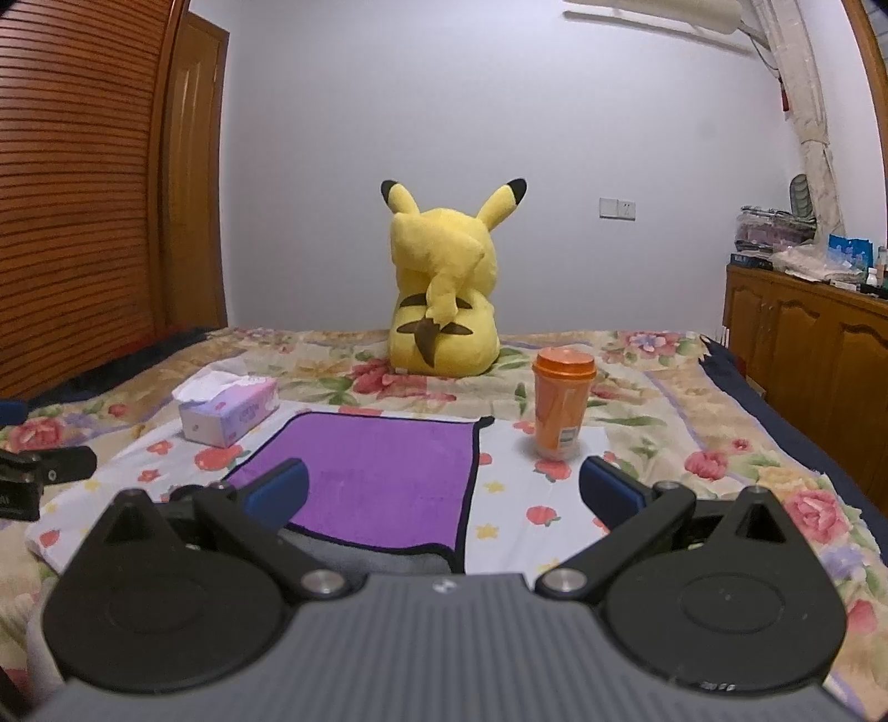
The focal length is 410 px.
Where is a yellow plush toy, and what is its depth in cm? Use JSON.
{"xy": [442, 332], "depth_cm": 82.4}
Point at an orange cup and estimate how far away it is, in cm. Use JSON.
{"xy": [565, 372], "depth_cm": 47.5}
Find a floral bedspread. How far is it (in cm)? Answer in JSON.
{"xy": [670, 425], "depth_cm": 62.0}
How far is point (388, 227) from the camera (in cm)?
179.3
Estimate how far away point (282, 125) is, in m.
1.682
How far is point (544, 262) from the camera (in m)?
1.753
